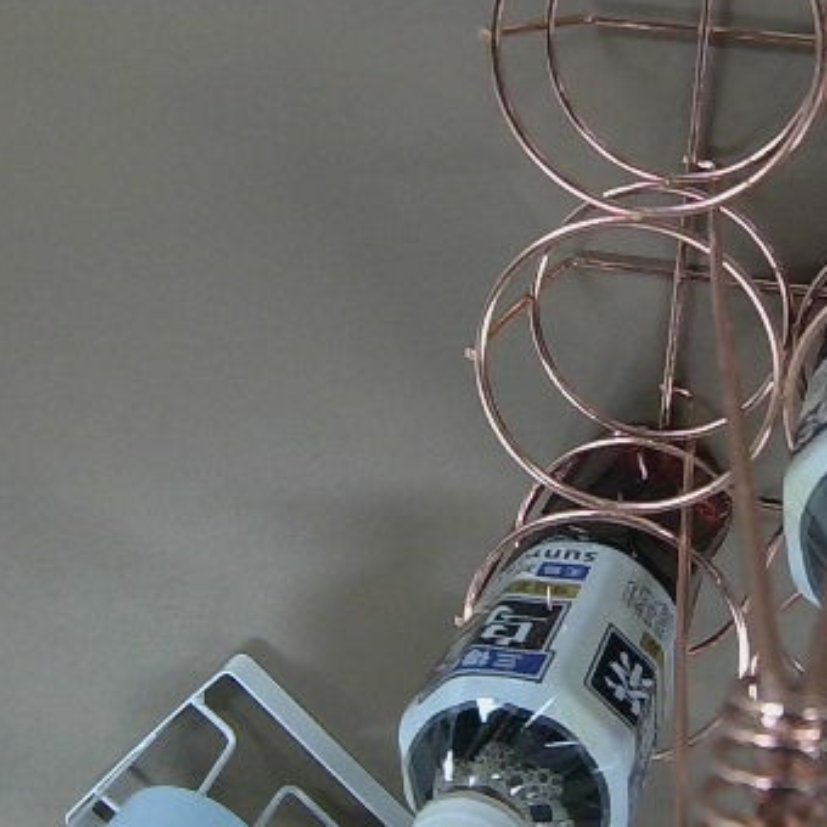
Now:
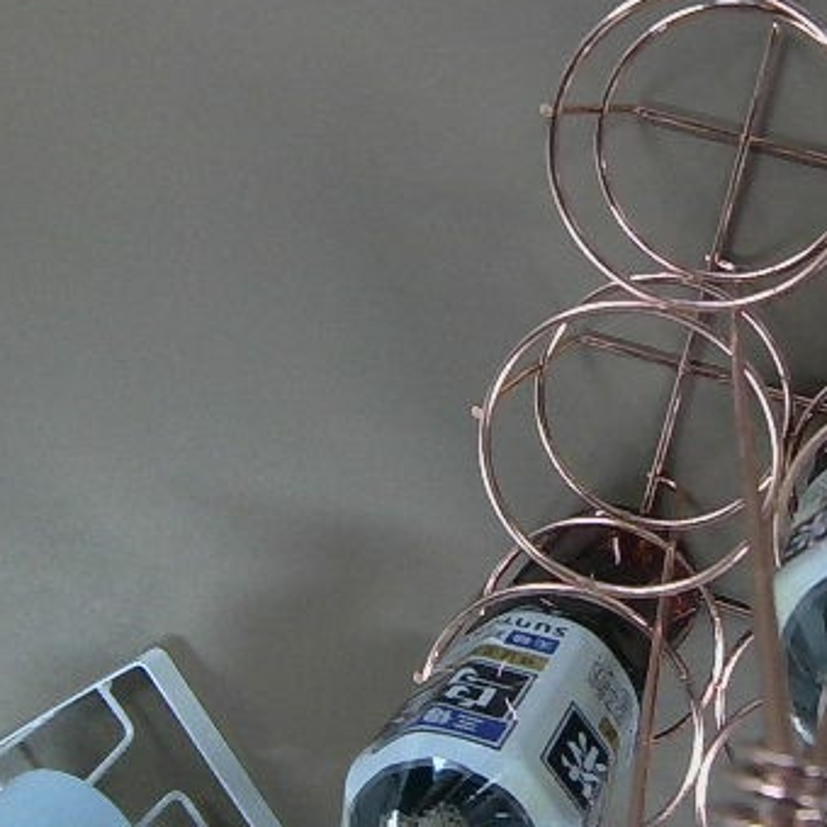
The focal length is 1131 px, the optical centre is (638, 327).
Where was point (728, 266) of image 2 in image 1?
[707, 165]
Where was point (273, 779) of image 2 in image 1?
[376, 756]
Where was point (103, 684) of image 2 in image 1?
[196, 697]
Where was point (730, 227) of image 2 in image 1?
[704, 125]
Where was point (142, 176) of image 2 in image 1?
[119, 199]
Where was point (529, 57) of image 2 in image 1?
[471, 0]
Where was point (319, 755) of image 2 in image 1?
hidden
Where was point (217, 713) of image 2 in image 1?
[309, 704]
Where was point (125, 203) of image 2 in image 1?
[109, 229]
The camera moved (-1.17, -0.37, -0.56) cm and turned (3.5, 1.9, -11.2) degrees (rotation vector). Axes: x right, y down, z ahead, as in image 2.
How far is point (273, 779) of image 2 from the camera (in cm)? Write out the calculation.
In image 1: (376, 756)
Lens distortion: small
With the camera's turn undone = (376, 756) rotated by (-3.5, -1.9, 11.2) degrees = (241, 776)
Disparity in x = 241 - 273 = -32 px
Pixels from centre = 241 - 638 = -397 px
Depth = (focal length · move right - pixels from centre · move ahead) / disparity = (1131 · (-1.17) - (-397) · (-0.56)) / (-32) = (-1323.27 - 222.32) / (-32) = -1545.59 / (-32) = 48.3 cm
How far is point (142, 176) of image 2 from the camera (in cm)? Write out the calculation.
In image 1: (119, 199)
Lens distortion: small
With the camera's turn undone = (119, 199) rotated by (-3.5, -1.9, 11.2) degrees = (106, 164)
Disparity in x = 106 - 142 = -36 px
Pixels from centre = 106 - 638 = -532 px
Depth = (focal length · move right - pixels from centre · move ahead) / disparity = (1131 · (-1.17) - (-532) · (-0.56)) / (-36) = (-1323.27 - 297.92) / (-36) = -1621.19 / (-36) = 45.0 cm
